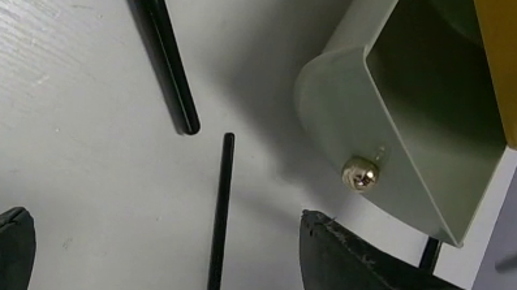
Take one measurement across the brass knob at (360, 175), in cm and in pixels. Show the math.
Real size ≈ 2.2 cm
Edges: (343, 167), (375, 182)
Size in pixels = √((375 - 343)² + (182 - 167)²) = 35 px
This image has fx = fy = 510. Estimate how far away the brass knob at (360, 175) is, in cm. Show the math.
Distance from the camera = focal length · real size / size in pixels = 510 · 2.2 / 35 = 32.1 cm
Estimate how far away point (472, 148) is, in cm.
38.7
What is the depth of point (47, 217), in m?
0.250
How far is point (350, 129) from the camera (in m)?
0.292
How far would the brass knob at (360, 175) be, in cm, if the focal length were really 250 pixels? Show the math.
Distance from the camera = focal length · real size / size in pixels = 250 · 2.2 / 35 = 15.7 cm
